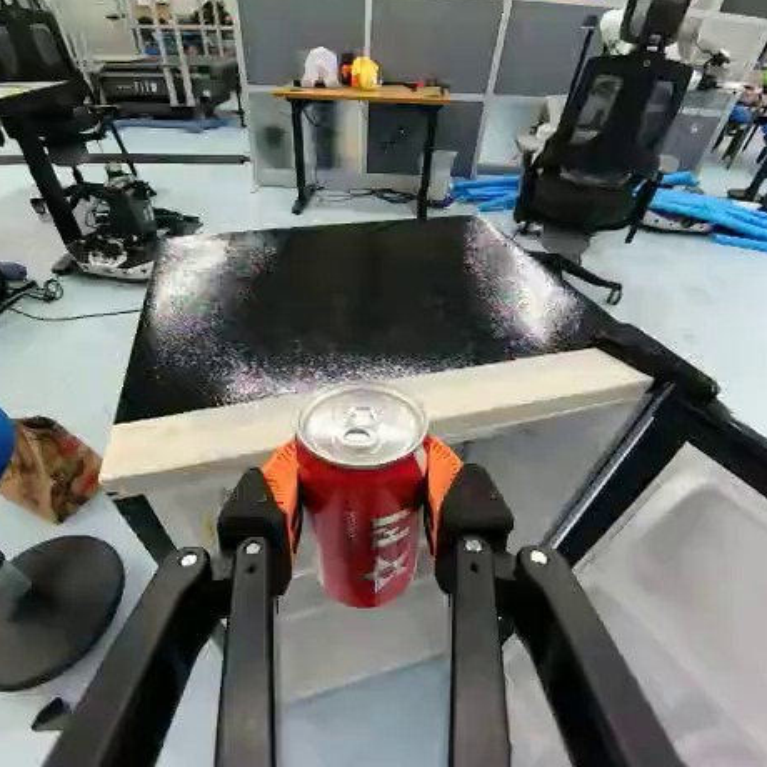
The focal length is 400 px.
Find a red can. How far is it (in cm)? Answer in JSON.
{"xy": [360, 437], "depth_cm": 16.4}
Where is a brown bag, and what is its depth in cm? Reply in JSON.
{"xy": [52, 471], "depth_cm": 97.2}
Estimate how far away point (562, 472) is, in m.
0.40
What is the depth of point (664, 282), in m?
2.17
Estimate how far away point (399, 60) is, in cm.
255.3
